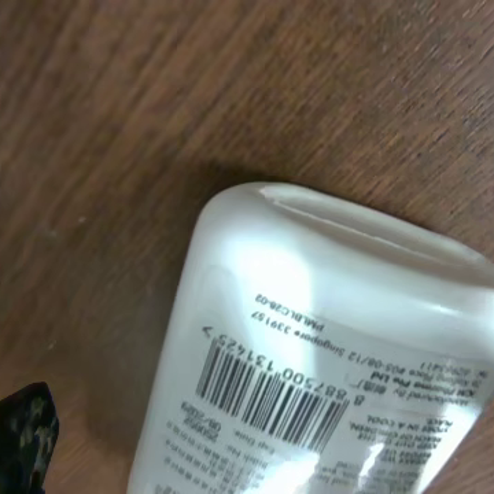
> In this picture, the container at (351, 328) is left of the gripper or right?
right
> in my own camera frame should I move up or down so I'm pointing straight at the container
up
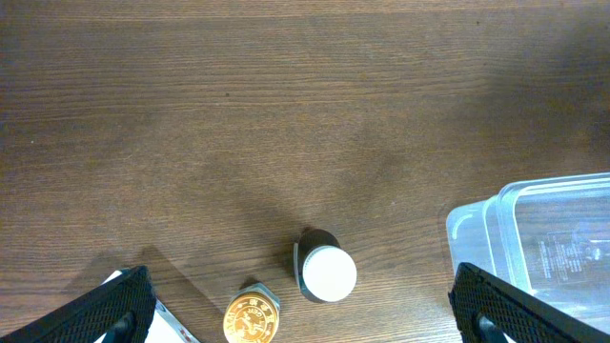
> In this picture, the container at (530, 233) is left of the gripper or right?
right
> in my own camera frame should I move up or down so I'm pointing straight at the gold-capped jar
down
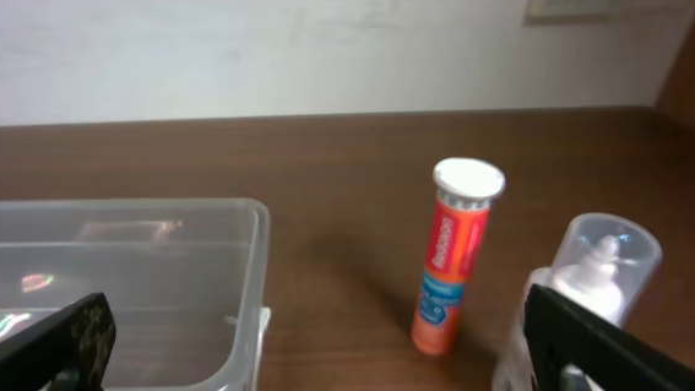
> In this picture, the orange Redoxon tube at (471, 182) is left of the gripper or right?
right
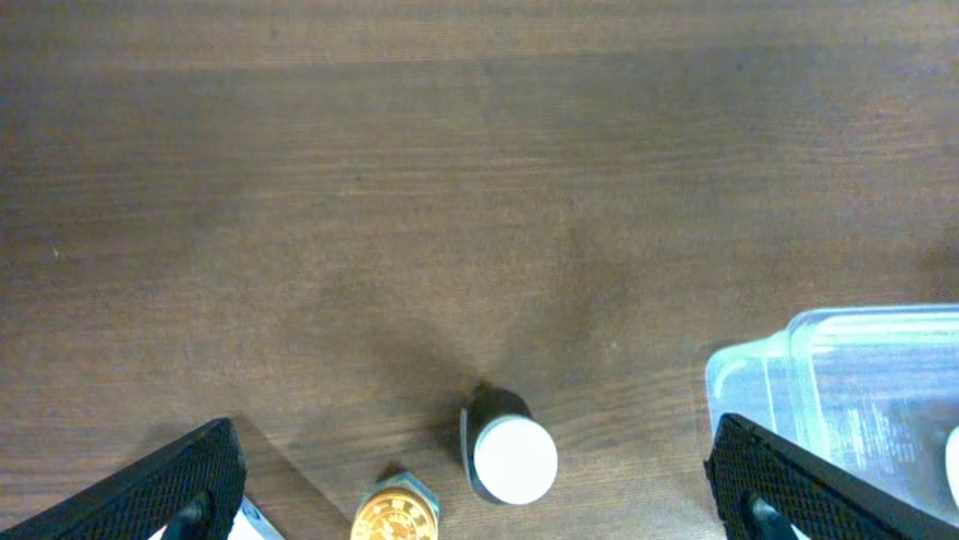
> In this picture, the white cap at (514, 452) is left of the gripper or right?
right
